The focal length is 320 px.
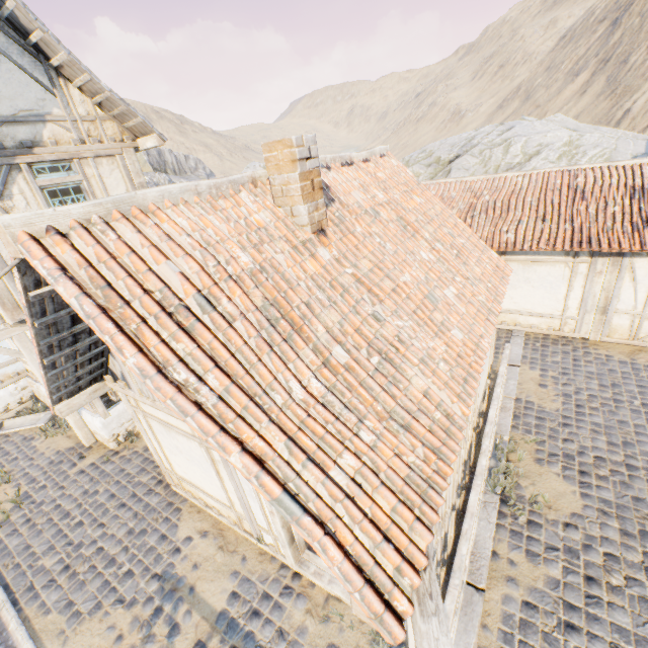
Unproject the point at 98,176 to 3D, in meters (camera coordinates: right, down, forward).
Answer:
(-5.34, -3.49, 7.68)

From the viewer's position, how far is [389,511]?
2.87m

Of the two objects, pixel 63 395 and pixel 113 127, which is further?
pixel 113 127

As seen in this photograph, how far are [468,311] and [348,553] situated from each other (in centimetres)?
430

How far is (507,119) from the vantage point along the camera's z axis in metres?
51.3

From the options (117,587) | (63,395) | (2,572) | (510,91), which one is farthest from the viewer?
(510,91)

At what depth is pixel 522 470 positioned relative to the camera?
6355mm

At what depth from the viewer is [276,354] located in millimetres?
3113

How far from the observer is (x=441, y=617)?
2.46 metres

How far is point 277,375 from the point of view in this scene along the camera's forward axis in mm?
3049

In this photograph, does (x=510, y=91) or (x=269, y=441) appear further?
(x=510, y=91)

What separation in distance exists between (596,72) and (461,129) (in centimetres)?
2499

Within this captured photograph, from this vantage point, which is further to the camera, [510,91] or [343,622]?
[510,91]

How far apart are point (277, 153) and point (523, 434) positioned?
7.49 meters

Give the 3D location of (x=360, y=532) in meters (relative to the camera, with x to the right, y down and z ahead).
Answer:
(0.30, 1.69, 2.64)

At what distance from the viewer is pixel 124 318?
2623mm

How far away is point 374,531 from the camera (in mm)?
2633

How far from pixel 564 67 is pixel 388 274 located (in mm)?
65780

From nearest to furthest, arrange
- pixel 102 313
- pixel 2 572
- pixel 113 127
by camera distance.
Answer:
1. pixel 102 313
2. pixel 2 572
3. pixel 113 127

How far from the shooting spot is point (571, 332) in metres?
10.0

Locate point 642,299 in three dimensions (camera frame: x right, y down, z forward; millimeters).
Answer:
(8554, -666, 8703)

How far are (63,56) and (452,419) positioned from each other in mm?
9705

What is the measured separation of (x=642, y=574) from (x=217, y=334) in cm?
694
